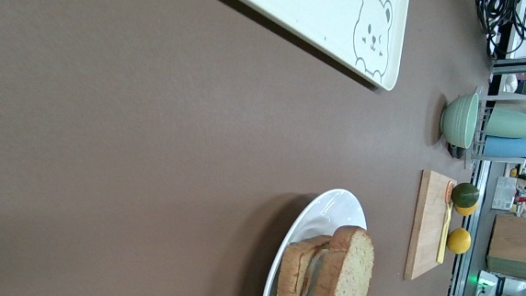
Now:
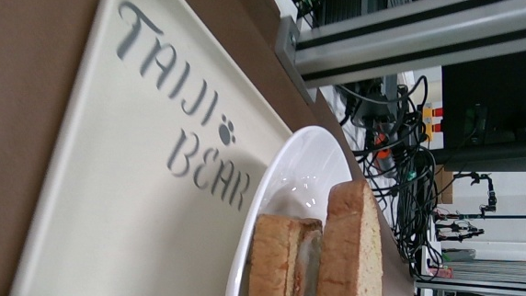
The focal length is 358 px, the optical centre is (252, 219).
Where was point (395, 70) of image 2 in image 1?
out of view
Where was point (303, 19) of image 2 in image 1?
out of view
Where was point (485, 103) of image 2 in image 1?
out of view
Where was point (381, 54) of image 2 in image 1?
out of view
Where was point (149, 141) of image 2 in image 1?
out of view
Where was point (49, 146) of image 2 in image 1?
out of view
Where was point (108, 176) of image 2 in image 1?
out of view
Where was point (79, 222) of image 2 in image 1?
out of view
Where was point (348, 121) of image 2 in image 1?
out of view
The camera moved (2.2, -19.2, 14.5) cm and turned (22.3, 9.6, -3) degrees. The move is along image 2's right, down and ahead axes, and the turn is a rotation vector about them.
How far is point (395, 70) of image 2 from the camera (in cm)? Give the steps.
Match in image 1: out of view, so can't triangulate
Estimated depth ≈ 29.9 cm
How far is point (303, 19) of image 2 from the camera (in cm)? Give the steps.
Match in image 1: out of view, so can't triangulate
Estimated depth ≈ 34.2 cm
